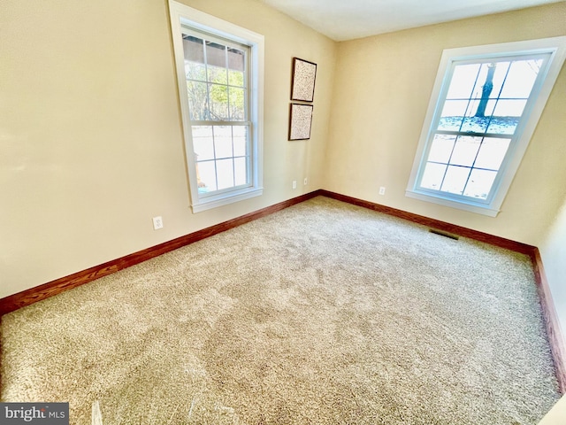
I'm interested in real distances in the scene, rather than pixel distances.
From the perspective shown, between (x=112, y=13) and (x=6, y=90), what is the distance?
80 cm

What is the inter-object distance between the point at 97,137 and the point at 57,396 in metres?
1.52

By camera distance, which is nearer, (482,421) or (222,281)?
(482,421)

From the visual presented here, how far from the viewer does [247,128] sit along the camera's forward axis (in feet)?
8.53

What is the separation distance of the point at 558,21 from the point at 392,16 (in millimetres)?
1366

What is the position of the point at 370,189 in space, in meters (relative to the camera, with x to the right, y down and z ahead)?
(1.34, -0.36, 3.46)

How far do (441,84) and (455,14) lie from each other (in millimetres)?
621

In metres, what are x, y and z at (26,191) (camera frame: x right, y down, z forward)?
(-1.63, -0.13, 1.42)

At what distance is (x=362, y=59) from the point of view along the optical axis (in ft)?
10.1

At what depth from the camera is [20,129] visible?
134cm

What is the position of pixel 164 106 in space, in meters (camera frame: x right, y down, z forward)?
(-0.99, -0.88, 1.86)

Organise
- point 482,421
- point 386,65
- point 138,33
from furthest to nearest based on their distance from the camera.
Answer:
point 386,65 → point 138,33 → point 482,421

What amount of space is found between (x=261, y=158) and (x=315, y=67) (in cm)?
146

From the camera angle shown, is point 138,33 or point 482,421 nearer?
point 482,421

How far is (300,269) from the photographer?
6.70ft

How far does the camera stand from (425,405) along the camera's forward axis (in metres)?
1.08

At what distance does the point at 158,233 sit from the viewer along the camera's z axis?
2113mm

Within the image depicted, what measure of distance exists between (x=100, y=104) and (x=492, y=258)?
3.73 meters

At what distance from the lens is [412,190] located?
3.07m

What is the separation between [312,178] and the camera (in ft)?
12.3

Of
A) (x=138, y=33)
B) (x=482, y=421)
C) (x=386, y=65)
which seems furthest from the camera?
(x=386, y=65)

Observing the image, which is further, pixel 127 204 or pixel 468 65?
pixel 468 65

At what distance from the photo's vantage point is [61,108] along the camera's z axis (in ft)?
4.71
